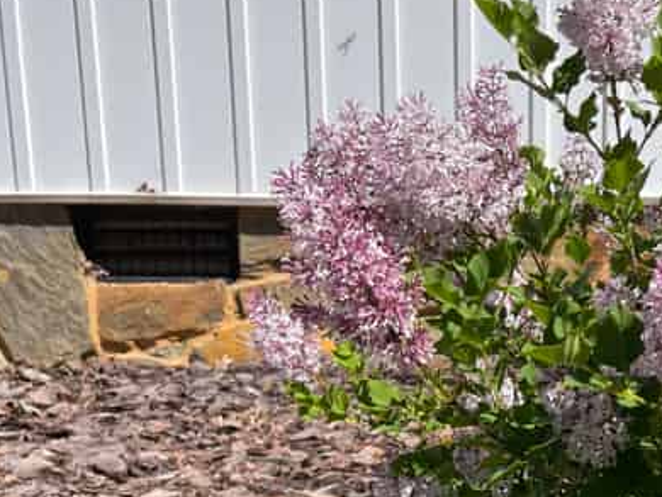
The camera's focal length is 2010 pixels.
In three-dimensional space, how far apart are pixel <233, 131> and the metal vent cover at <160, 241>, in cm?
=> Around 34.5 cm
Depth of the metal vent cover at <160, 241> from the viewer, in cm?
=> Around 464.1 cm
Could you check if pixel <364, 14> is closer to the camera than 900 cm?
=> Yes
